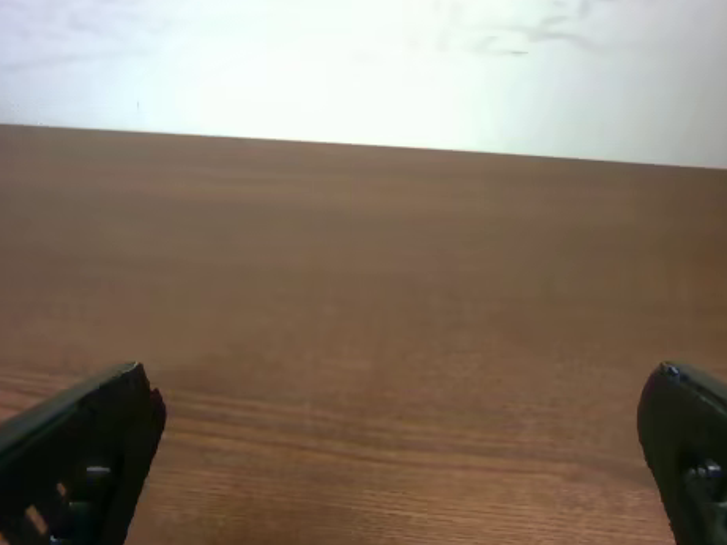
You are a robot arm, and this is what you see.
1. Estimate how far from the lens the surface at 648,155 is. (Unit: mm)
571 mm.
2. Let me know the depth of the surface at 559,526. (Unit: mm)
244 mm.
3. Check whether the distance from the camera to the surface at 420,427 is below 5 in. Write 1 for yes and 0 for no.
0
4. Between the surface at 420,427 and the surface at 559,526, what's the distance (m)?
0.09 m.
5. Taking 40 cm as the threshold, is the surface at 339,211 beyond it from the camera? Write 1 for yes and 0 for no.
1
